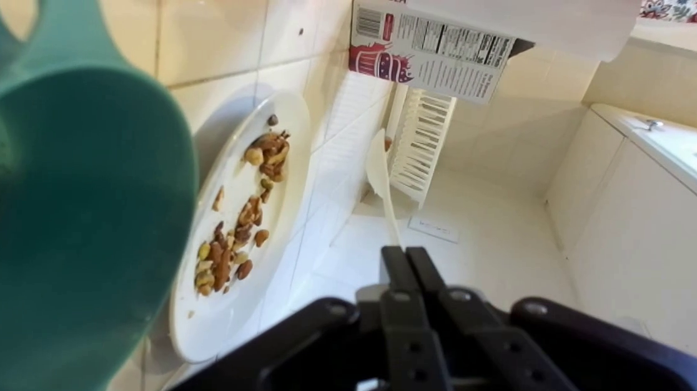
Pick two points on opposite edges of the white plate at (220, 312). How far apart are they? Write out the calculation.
Actual size ≈ 19.9 cm
Edges: (195, 361), (286, 91)
Size in pixels = √((286 − 195)² + (361 − 91)²) = 285 px
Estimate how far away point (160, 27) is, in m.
0.203
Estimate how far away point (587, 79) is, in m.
1.267
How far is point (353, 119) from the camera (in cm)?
70.2
